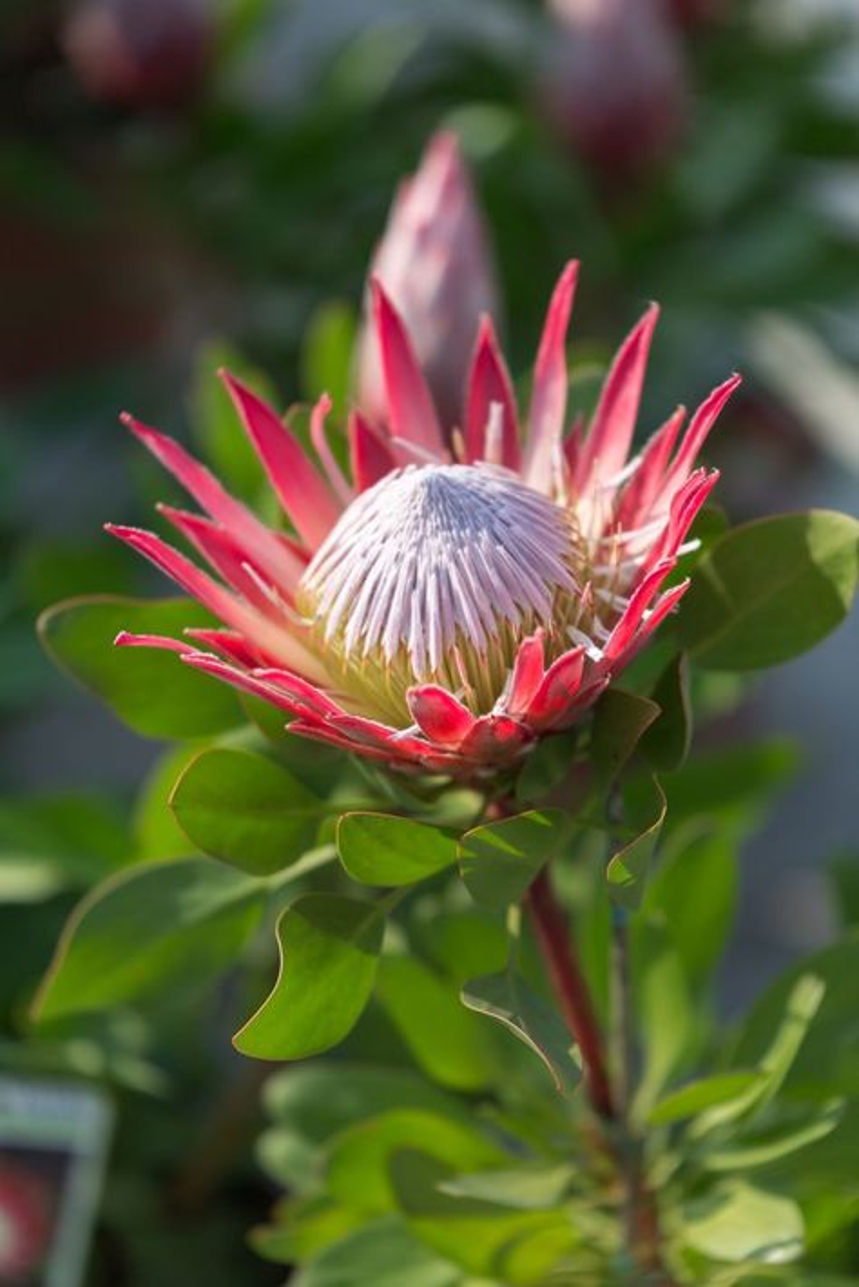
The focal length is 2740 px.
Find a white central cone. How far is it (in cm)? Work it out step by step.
Pixel: (437, 584)
Edge pixels: (321, 649), (560, 512)
Size in pixels = √((560 − 321)² + (649 − 512)²) = 275 px
Physical size ≈ 6.4 cm
Depth = focal length × physical size ÷ size in pixels = 2740 × 6.4 ÷ 275 = 63.8 cm
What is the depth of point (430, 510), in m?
0.635
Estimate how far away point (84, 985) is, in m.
0.717
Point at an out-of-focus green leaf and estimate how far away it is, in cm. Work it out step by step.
Pixel: (149, 936)
Edge pixels: (38, 996), (258, 881)
Size in pixels = √((258 − 38)² + (996 − 881)²) = 248 px
Physical size ≈ 6.4 cm
Depth = focal length × physical size ÷ size in pixels = 2740 × 6.4 ÷ 248 = 70.7 cm
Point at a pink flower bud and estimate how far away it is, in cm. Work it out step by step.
Pixel: (432, 281)
Edge pixels: (443, 423), (446, 133)
Size in pixels = √((446 − 443)² + (423 − 133)²) = 290 px
Physical size ≈ 8.8 cm
Depth = focal length × physical size ÷ size in pixels = 2740 × 8.8 ÷ 290 = 83.1 cm
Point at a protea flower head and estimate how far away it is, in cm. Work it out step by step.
Pixel: (441, 553)
Edge pixels: (120, 640), (713, 472)
Size in pixels = √((713 − 120)² + (640 − 472)²) = 616 px
Physical size ≈ 14.4 cm
Depth = focal length × physical size ÷ size in pixels = 2740 × 14.4 ÷ 616 = 64.1 cm
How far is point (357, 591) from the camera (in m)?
0.637
